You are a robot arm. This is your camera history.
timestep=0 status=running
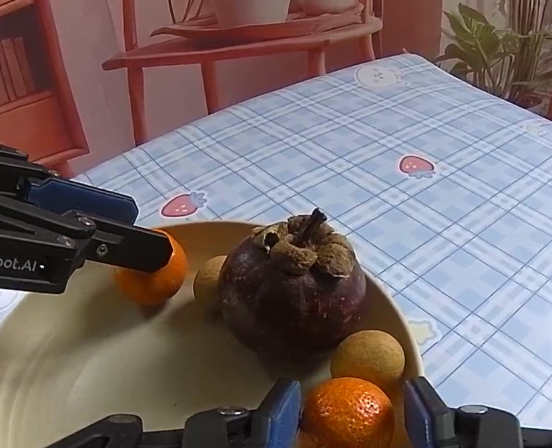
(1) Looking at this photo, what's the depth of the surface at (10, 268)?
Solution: About 5.8 in.
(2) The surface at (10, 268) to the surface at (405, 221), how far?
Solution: About 8.7 in.
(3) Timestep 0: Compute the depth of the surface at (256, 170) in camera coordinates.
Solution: About 14.0 in.
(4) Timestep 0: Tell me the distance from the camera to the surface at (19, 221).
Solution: About 6.5 in.
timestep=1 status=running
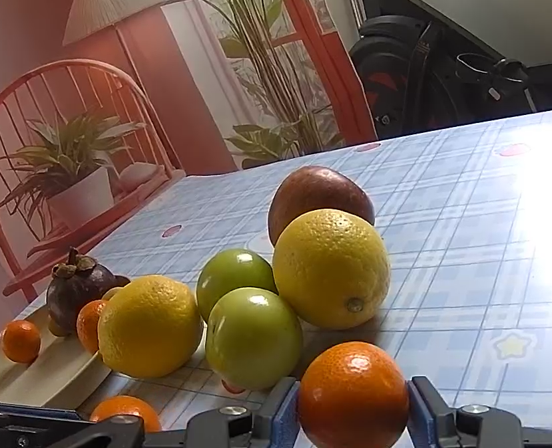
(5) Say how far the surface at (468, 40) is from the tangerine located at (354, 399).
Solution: About 43.3 in.
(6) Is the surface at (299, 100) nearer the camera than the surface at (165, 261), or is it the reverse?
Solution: The surface at (165, 261).
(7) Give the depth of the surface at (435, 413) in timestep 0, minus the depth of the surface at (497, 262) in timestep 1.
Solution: -5.5 in.
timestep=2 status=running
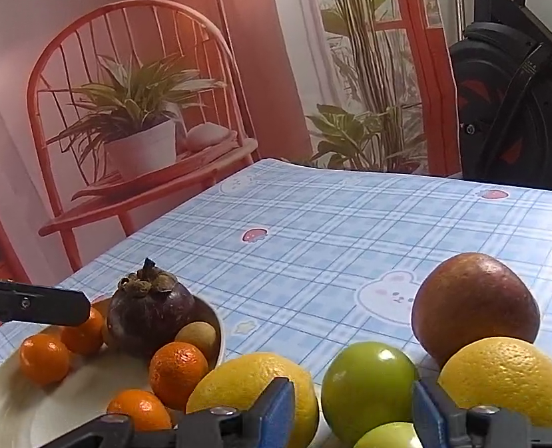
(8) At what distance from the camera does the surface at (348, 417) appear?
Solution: About 8.0 in.
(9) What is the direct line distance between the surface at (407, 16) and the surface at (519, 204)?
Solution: About 31.9 in.
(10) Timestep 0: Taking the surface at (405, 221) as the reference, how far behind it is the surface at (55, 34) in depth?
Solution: About 16.8 in.
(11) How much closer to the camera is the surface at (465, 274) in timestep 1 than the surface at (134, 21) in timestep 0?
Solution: 19.9 in.
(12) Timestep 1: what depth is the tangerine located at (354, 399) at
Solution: About 4.9 in.
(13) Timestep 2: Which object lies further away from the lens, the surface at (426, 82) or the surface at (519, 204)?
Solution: The surface at (426, 82).
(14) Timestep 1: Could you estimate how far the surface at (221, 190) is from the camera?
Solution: About 23.6 in.
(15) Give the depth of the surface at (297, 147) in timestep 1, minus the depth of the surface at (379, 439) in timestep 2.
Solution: 41.4 in.
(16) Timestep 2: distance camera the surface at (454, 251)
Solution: About 14.1 in.
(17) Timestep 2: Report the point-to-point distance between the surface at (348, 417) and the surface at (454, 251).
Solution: About 7.7 in.
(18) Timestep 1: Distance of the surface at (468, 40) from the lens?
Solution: About 40.5 in.
